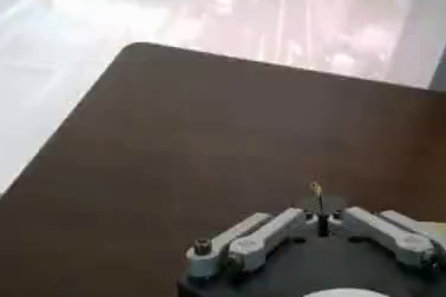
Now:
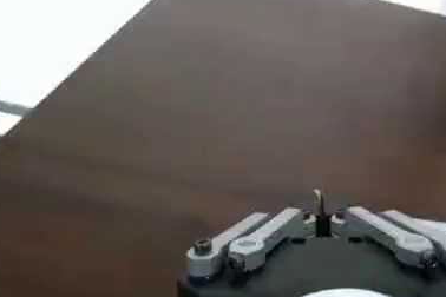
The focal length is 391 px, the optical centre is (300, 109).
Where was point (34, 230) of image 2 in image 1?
out of view
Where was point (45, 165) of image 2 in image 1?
out of view
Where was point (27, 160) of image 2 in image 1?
out of view
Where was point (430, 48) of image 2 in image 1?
[379, 152]
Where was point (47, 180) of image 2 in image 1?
out of view
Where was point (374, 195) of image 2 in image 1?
out of view
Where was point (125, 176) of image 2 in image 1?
out of view
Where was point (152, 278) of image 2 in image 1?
out of view
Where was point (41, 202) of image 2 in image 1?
out of view
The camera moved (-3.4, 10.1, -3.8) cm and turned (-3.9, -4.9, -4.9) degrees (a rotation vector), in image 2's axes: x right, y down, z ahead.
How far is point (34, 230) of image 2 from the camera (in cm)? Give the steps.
Same point in image 1: out of view, so can't triangulate
Estimated depth ≈ 21.5 cm
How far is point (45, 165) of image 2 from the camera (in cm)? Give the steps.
Same point in image 1: out of view, so can't triangulate
Estimated depth ≈ 25.0 cm
